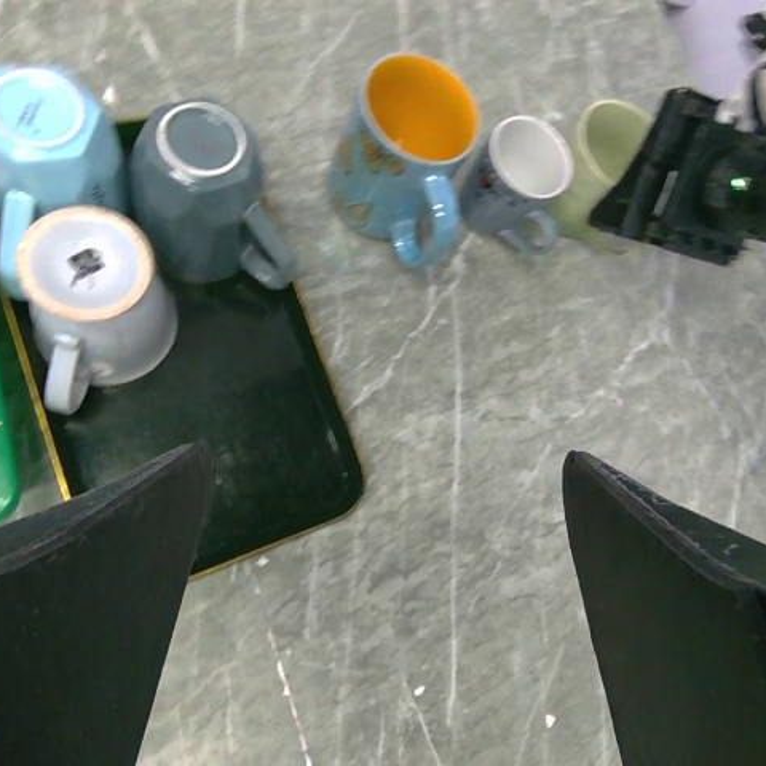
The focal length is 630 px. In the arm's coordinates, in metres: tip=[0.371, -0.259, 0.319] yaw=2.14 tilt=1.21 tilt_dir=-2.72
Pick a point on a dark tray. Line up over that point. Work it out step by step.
Dark tray: pixel (240, 386)
Going straight down, the gripper lands at: (243, 537)
Gap right in the picture ≈ -0.012 m
Gap up in the picture ≈ 0.102 m
Picture right, in the arm's axes = (cos(yaw), sin(yaw)) = (cos(2.14), sin(2.14)) = (-0.539, 0.842)
Picture up, in the arm's axes = (-sin(yaw), cos(yaw)) = (-0.842, -0.539)
Move = gap right * picture right + gap up * picture up = -0.012 * (-0.539, 0.842) + 0.102 * (-0.842, -0.539) = (-0.079, -0.065) m
New position = tip + move = (0.371, -0.259) + (-0.079, -0.065) = (0.292, -0.324) m
Distance to move = sqrt((-0.079)^2 + (-0.065)^2) = 0.102 m
Lined up before moving (within 0.02 m)? 0.102 >= 0.02, so no
